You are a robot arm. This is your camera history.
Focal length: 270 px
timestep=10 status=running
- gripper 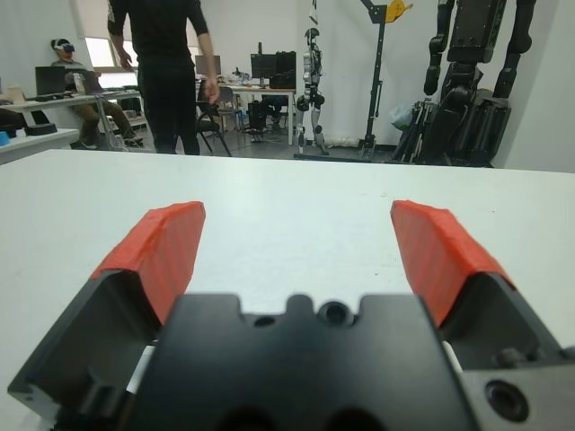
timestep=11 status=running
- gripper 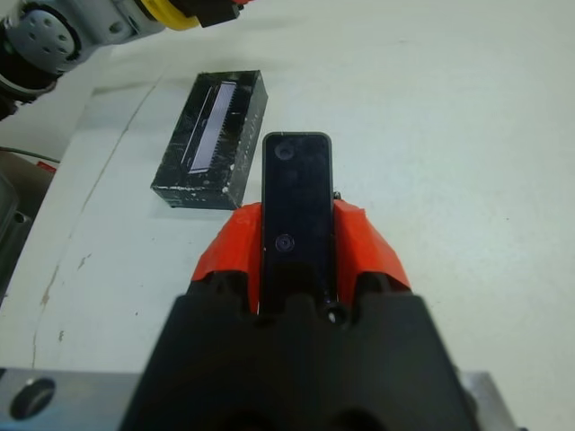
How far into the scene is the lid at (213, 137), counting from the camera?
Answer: 18 centimetres
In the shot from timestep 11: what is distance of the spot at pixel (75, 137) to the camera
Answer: 24 centimetres
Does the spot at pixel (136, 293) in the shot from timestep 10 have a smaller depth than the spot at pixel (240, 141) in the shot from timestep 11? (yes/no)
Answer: yes
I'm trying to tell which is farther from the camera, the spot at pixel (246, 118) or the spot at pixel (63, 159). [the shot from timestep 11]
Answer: the spot at pixel (63, 159)
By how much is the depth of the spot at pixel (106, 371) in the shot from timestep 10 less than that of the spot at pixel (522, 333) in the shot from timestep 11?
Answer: 6 centimetres
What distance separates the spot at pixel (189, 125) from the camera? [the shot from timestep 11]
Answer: 19 centimetres
